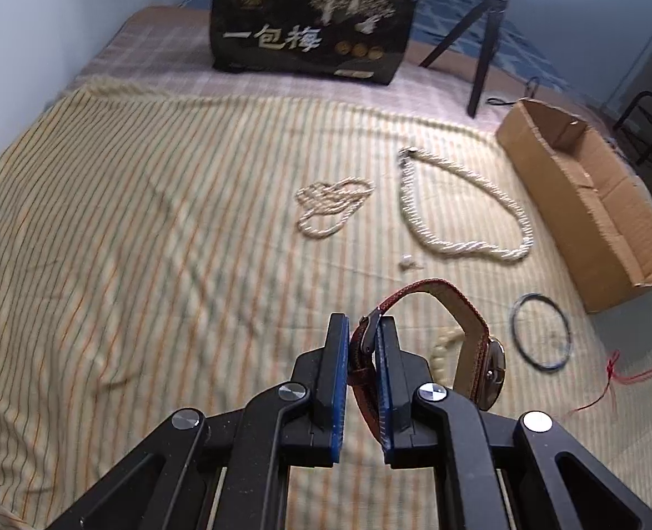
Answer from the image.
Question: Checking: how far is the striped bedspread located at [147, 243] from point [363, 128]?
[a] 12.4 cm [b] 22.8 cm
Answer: [b] 22.8 cm

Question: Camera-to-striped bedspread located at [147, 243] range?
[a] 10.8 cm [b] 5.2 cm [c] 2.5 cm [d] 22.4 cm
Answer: [d] 22.4 cm

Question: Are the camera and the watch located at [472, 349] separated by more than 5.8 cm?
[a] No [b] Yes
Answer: [b] Yes

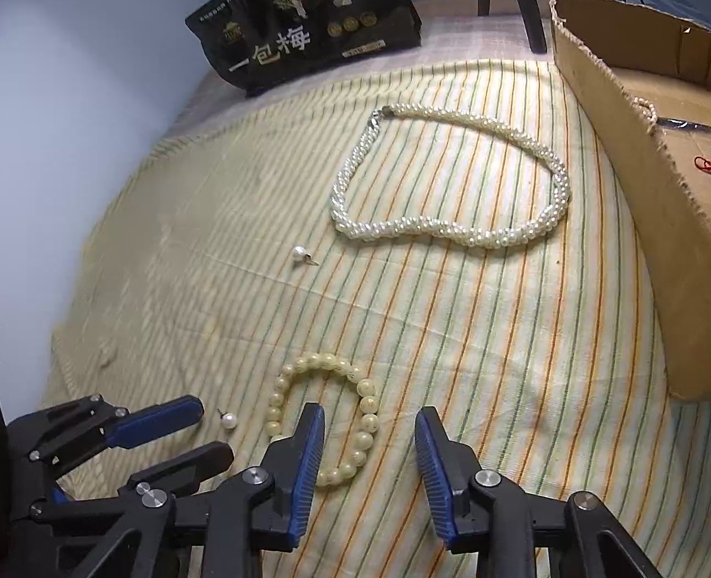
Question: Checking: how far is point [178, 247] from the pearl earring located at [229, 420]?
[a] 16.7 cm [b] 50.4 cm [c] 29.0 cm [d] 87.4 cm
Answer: [a] 16.7 cm

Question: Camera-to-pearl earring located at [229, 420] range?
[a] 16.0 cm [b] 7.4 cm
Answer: [a] 16.0 cm

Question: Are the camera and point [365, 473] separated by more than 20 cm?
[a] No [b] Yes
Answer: [a] No

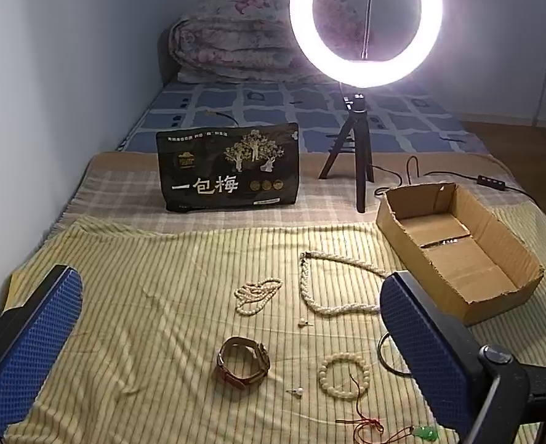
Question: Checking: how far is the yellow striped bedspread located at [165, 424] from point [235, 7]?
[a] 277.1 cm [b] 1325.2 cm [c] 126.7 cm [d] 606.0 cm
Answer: [c] 126.7 cm

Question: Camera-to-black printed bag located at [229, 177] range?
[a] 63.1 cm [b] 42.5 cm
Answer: [a] 63.1 cm

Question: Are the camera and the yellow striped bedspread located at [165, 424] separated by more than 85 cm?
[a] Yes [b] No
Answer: [b] No

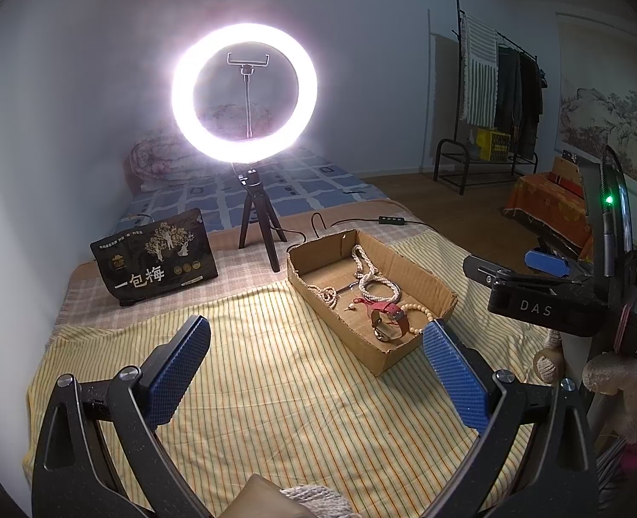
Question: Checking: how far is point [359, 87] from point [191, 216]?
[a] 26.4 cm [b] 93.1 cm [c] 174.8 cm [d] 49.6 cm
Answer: [c] 174.8 cm

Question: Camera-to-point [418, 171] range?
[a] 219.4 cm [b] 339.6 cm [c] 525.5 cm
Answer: [a] 219.4 cm

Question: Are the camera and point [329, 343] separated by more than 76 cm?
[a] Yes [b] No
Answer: [b] No

